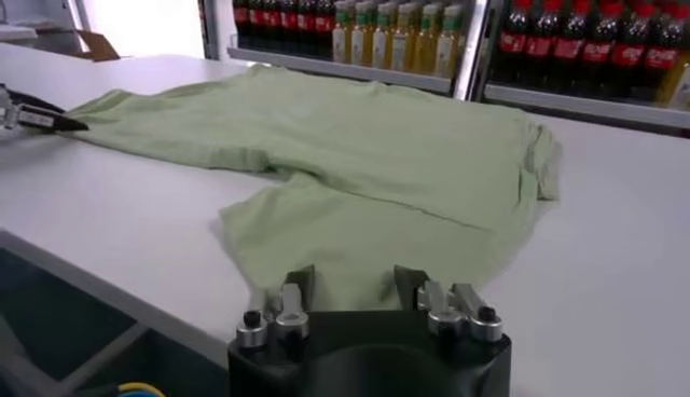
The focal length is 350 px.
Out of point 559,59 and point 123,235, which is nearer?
point 123,235

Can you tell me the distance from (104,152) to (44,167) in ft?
0.186

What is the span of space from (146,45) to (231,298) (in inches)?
109.13

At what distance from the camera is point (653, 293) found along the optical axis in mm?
255

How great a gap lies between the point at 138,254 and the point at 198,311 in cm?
8.4

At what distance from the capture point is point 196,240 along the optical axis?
290mm

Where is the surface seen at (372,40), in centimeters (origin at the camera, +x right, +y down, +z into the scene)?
(6.3, -42.2, 93.3)

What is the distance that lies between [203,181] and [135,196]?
0.064 metres

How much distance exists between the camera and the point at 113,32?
2443 mm

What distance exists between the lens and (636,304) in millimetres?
246

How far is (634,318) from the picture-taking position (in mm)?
235

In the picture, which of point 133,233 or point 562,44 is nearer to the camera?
point 133,233

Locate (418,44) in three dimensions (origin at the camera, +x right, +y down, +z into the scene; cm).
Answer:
(18.0, -39.7, 90.1)

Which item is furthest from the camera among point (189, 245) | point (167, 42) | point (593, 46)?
point (167, 42)

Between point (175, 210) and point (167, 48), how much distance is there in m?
2.496

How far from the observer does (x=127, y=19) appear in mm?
2350

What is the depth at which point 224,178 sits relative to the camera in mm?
376

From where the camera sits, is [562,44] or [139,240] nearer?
[139,240]

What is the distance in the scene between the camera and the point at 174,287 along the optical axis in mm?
248

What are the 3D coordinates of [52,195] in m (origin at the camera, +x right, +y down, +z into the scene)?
(-0.284, -0.004, 0.335)

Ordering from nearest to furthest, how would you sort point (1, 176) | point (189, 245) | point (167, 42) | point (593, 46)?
1. point (189, 245)
2. point (1, 176)
3. point (593, 46)
4. point (167, 42)

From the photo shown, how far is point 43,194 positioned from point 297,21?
0.888 m

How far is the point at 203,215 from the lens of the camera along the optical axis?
0.318 m
